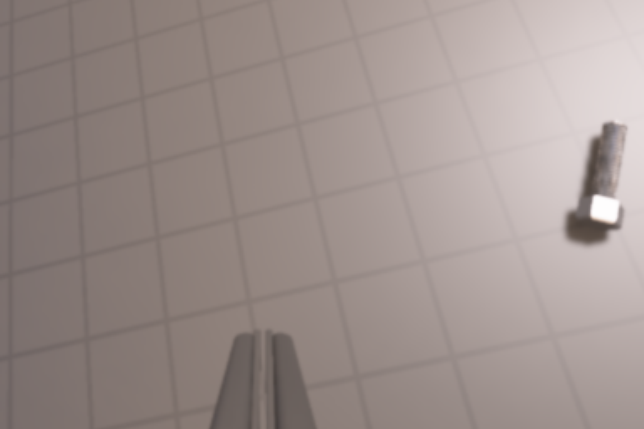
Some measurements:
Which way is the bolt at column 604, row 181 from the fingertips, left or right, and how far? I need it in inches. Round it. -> 3 in to the right.
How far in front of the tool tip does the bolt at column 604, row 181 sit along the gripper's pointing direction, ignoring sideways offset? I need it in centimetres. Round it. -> Estimated 6 cm.
